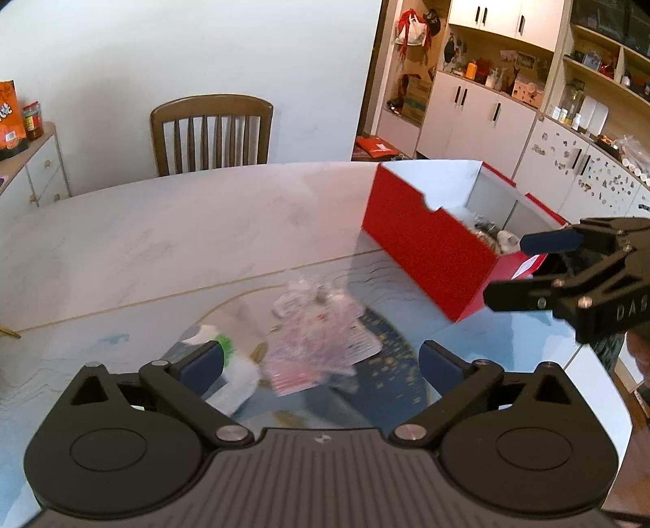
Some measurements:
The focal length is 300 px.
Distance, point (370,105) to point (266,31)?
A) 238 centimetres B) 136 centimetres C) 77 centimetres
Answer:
A
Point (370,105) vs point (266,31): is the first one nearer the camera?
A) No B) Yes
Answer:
A
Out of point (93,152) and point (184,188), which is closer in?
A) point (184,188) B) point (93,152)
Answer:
A
